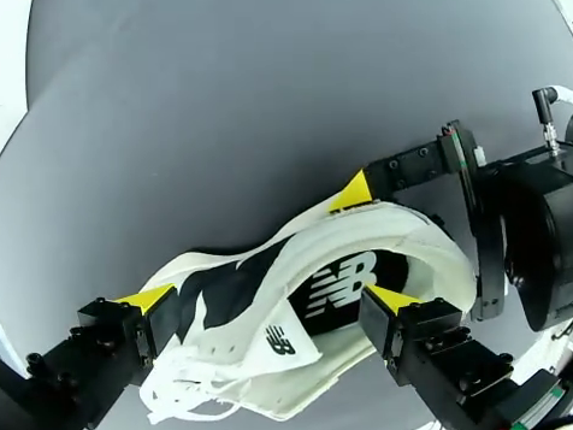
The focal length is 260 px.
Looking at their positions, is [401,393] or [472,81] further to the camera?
[401,393]

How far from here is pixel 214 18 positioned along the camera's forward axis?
174 millimetres

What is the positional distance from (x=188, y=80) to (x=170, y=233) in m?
0.135

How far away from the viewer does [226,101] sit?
188 millimetres

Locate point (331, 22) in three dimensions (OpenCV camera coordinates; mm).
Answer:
(43, -168, 175)

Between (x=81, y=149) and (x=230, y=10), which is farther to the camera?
(x=81, y=149)

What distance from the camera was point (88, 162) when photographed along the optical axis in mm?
196

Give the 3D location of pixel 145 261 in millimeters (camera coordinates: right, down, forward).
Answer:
(-132, 47, 210)

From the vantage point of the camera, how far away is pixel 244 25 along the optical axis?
17.6 centimetres

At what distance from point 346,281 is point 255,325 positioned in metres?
0.078

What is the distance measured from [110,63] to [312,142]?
223mm

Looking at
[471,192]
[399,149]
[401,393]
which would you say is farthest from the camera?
[401,393]

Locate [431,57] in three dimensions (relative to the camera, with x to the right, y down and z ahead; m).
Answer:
(0.142, -0.145, 0.178)

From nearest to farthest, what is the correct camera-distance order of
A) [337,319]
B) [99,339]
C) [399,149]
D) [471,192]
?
[99,339] → [471,192] → [337,319] → [399,149]

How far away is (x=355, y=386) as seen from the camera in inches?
9.13

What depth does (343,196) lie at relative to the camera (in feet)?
0.530

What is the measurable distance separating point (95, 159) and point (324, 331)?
25.6 centimetres

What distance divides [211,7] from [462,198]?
29.8 cm

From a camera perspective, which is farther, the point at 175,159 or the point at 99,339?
the point at 175,159

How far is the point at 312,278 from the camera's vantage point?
169mm

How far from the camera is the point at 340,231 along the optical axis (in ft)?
0.434

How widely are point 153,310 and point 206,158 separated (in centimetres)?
14.2

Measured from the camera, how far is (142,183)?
0.199 m
